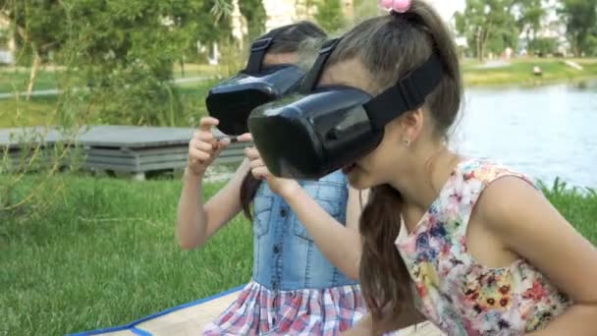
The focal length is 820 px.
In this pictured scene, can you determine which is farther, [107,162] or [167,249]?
[107,162]

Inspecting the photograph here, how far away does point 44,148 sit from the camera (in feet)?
15.4

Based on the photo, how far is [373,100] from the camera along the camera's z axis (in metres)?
1.33

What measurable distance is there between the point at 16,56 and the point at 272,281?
2.55m

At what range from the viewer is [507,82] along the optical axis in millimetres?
24547

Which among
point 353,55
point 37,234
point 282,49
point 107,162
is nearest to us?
point 353,55

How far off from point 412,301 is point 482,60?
1063 inches

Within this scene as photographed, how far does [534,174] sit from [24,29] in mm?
4953

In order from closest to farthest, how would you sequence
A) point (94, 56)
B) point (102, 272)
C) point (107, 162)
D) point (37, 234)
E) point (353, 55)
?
point (353, 55) < point (102, 272) < point (37, 234) < point (107, 162) < point (94, 56)

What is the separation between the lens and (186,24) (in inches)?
441

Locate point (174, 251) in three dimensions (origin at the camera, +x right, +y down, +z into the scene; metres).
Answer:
(-0.60, 0.40, 3.97)

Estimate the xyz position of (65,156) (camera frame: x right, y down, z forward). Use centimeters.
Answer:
(-123, -6, 433)

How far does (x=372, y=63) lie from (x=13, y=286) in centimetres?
253

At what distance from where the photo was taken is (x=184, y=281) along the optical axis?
11.3 feet

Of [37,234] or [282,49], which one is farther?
[37,234]

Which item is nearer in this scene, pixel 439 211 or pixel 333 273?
pixel 439 211

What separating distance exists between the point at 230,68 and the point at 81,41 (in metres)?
5.75

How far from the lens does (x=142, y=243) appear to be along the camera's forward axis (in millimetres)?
4141

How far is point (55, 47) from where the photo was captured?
321 inches

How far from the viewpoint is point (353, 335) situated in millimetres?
1701

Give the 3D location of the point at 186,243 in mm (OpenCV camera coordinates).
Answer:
(-300, 200, 2186)

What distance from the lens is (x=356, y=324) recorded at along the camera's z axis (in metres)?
1.71

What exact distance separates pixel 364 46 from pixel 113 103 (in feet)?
31.0
